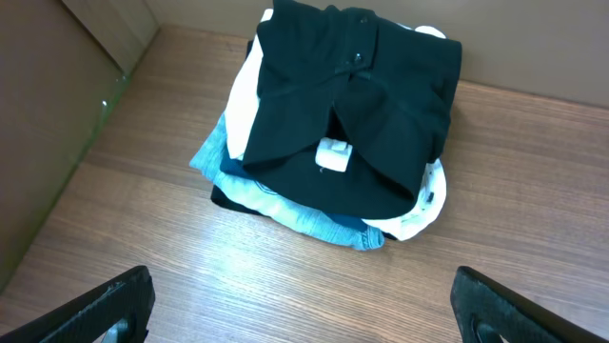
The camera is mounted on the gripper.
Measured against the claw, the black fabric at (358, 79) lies right.
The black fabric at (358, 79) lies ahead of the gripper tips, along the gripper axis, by 20.3 cm.
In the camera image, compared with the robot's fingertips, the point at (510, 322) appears lower.
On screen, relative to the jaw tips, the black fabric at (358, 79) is higher.
